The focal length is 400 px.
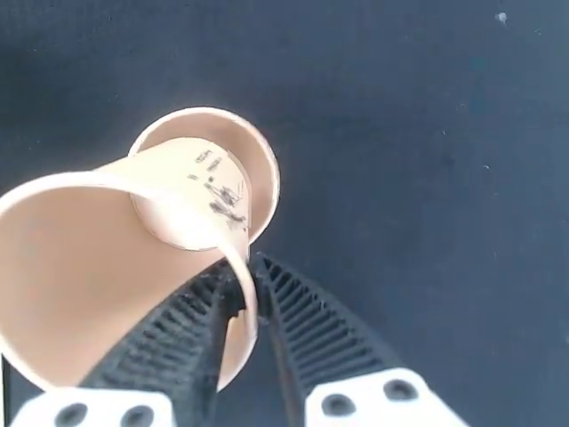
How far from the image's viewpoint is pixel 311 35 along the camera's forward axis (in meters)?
0.305

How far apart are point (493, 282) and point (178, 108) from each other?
285mm

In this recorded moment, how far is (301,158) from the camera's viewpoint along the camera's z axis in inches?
11.80

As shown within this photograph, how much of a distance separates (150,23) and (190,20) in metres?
0.027

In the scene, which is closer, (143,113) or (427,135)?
(143,113)

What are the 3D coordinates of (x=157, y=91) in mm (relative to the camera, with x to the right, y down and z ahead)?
(-94, -85, 277)

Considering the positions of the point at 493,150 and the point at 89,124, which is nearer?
the point at 89,124

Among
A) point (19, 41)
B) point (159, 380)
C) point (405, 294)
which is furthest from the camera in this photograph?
point (405, 294)

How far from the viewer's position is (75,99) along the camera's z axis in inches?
10.45

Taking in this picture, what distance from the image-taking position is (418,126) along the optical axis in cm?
32.3

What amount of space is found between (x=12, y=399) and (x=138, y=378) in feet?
0.788

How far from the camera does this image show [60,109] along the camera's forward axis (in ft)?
0.863

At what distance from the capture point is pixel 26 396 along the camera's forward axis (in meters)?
0.254

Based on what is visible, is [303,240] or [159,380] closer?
[159,380]

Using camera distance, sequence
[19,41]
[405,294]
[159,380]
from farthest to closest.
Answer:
[405,294] → [19,41] → [159,380]

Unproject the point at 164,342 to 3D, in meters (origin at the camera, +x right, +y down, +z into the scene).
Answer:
(-0.029, 0.029, 0.092)

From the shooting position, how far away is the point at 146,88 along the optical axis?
27.6 centimetres

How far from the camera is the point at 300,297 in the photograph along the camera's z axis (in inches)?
4.29

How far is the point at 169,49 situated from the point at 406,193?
0.206 m

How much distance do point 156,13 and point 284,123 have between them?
115 millimetres

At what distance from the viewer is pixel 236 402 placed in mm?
285

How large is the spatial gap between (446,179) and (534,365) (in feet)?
0.588

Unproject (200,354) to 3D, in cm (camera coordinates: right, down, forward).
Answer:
(-2.1, 3.1, 9.0)
